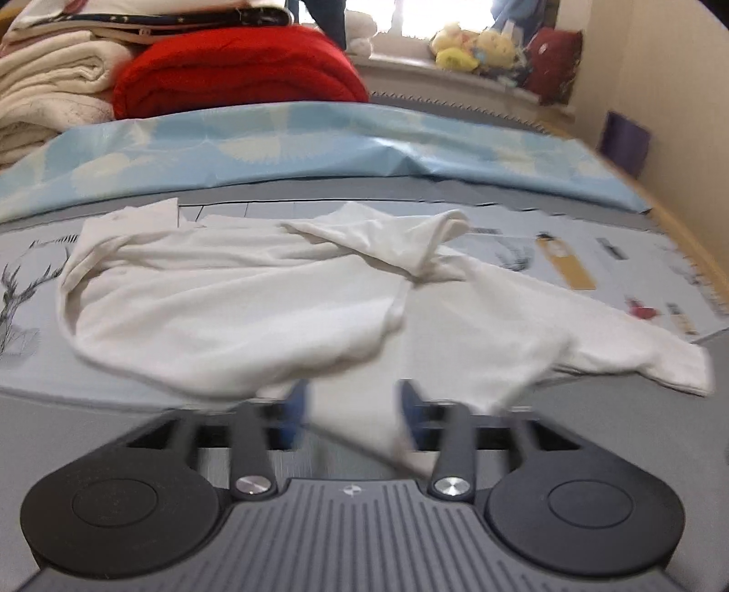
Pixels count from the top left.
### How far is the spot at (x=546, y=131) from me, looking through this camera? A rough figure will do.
41 inches

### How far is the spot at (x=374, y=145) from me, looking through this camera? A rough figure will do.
21 inches

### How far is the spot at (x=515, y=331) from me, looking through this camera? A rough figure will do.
12 inches

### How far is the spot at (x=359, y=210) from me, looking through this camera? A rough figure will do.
17 inches

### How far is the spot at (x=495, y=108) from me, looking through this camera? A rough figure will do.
42 inches

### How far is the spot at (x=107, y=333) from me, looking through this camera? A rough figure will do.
10 inches

